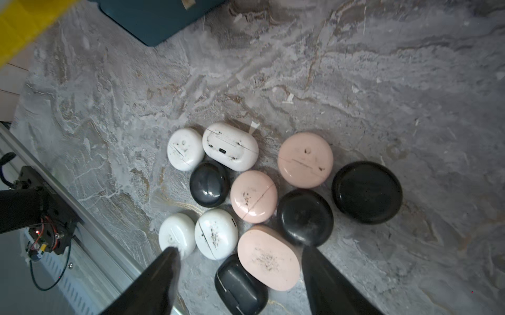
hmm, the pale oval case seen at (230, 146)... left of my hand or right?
That's left.
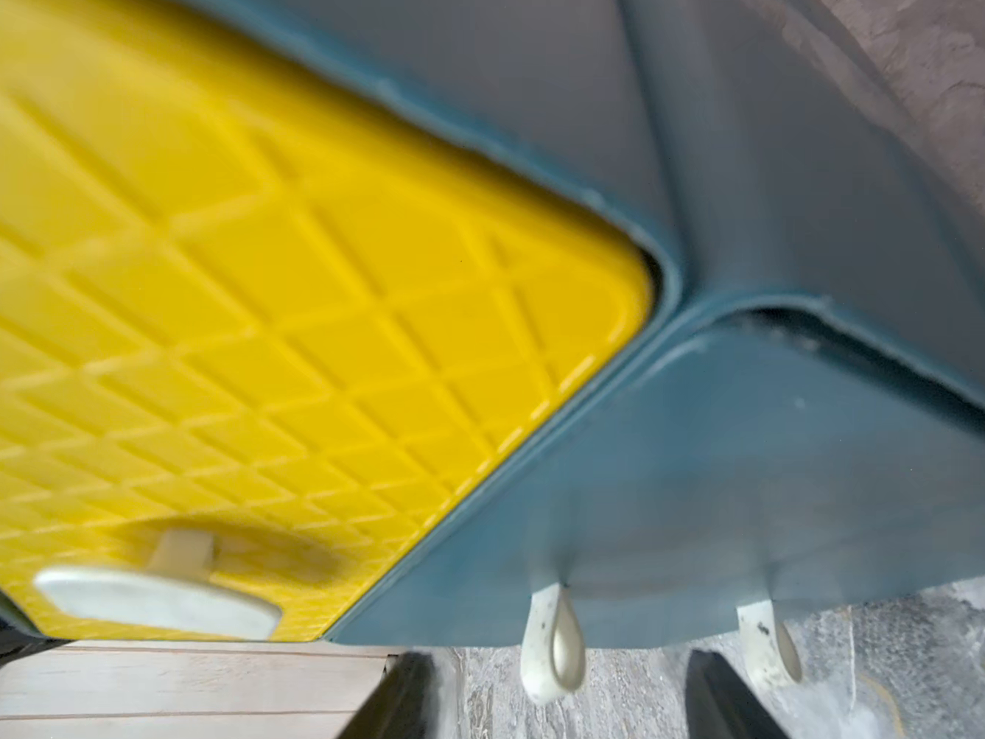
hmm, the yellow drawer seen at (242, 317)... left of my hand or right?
That's left.
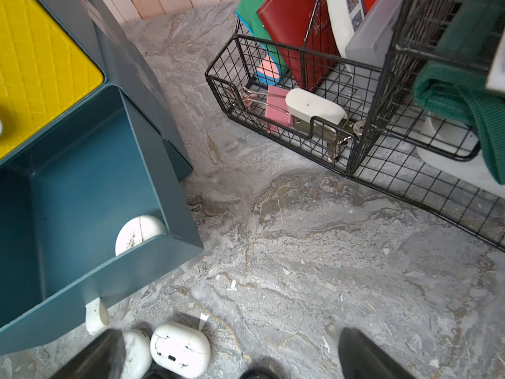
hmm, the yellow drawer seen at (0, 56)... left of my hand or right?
That's left.
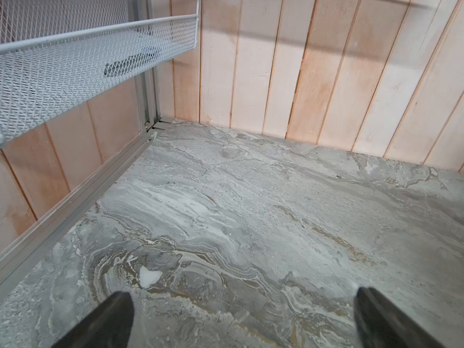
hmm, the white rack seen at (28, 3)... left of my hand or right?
That's left.
